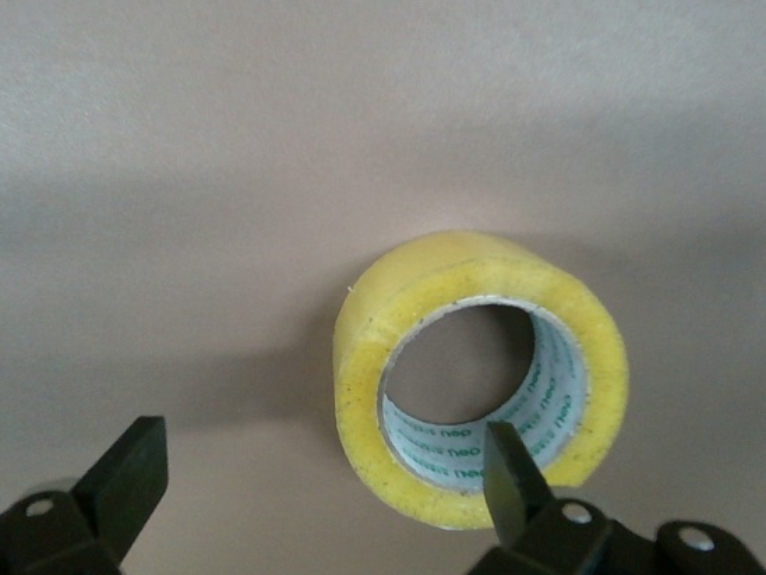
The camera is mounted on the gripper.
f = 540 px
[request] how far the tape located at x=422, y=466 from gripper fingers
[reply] 2 inches
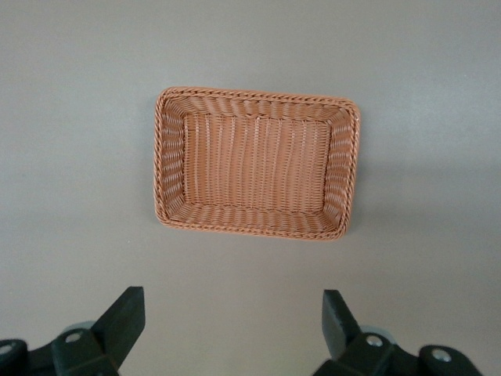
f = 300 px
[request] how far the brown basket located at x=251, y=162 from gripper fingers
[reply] 17 inches
